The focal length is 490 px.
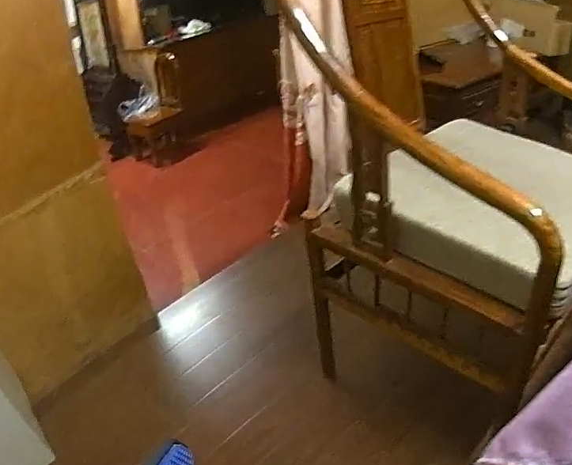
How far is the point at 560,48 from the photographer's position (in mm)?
1987

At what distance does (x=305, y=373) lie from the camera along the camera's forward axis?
117.3 centimetres

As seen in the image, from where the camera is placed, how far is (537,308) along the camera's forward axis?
58.3 centimetres

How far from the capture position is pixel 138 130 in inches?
118.64

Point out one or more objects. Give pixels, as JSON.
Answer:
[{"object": "curved wooden armchair", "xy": [456, 194]}]

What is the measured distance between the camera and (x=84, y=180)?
1.282 metres

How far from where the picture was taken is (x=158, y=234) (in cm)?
213.5

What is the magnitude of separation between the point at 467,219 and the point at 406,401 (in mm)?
520

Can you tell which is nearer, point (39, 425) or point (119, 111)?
point (39, 425)

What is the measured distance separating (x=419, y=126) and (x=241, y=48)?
257.8 centimetres

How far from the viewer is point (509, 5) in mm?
2117

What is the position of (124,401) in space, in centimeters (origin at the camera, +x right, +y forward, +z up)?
(-44.1, 118.6, -41.9)

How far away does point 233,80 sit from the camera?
3.335m

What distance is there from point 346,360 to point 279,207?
1073mm

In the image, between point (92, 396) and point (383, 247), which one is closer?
point (383, 247)

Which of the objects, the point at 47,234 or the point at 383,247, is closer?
the point at 383,247

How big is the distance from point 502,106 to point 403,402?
0.730 m

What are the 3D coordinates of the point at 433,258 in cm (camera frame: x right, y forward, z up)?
(22.9, 73.9, -3.8)
